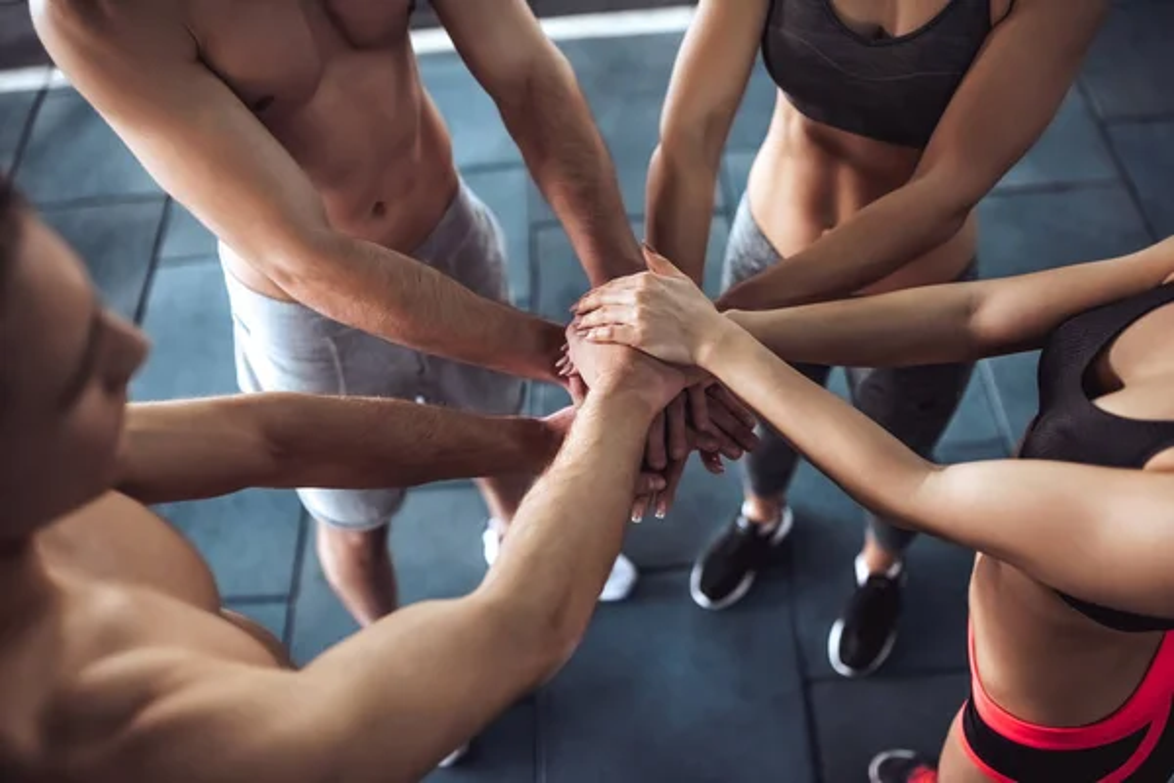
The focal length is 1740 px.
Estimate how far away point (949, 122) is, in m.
2.23
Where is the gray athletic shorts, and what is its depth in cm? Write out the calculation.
Position in the image: (374, 359)
Endpoints: (241, 390), (503, 257)
Apparent size = sqrt((503 - 241)**2 + (390 - 257)**2) = 294 px
True size ~ 41.3 cm
Distance from the camera = focal length * true size / apparent size = 1740 * 41.3 / 294 = 244.4 cm
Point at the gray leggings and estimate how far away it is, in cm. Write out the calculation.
Position in the image: (869, 392)
Endpoints: (732, 228), (912, 537)
Apparent size = sqrt((912 - 732)**2 + (537 - 228)**2) = 358 px
True size ~ 52.3 cm
Distance from the camera = focal length * true size / apparent size = 1740 * 52.3 / 358 = 254.2 cm
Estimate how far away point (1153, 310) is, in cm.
201.4
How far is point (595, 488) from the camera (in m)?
1.96
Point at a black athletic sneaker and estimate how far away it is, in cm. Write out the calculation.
Position in the image: (865, 623)
Endpoints: (846, 676), (897, 564)
Apparent size = sqrt((897 - 846)**2 + (676 - 564)**2) = 123 px
True size ~ 20.2 cm
Distance from the camera = focal length * true size / apparent size = 1740 * 20.2 / 123 = 285.8 cm
